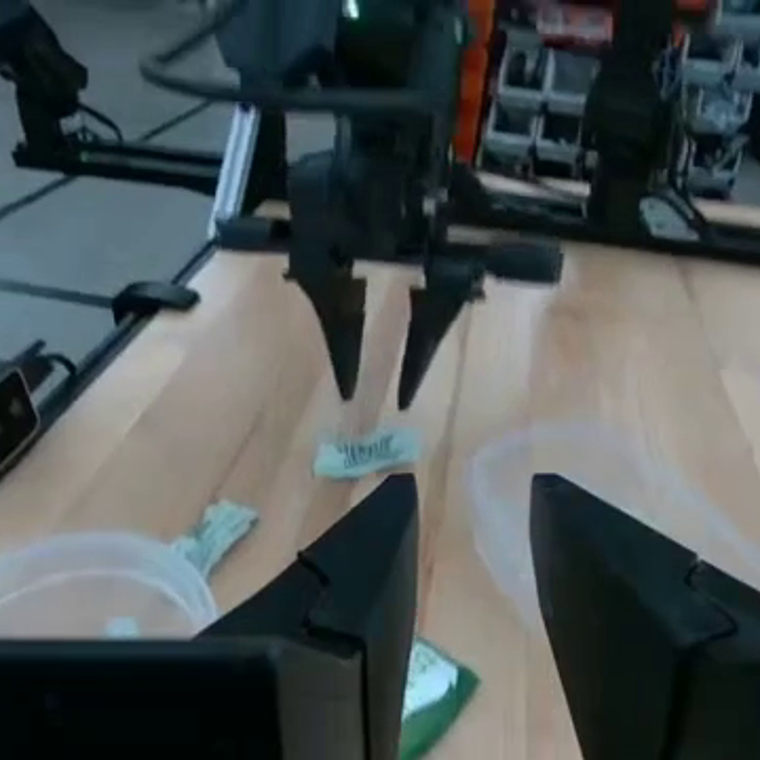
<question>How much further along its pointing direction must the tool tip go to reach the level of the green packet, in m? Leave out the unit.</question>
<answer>0.127</answer>
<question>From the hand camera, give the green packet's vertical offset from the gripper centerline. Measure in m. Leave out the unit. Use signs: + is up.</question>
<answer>-0.159</answer>
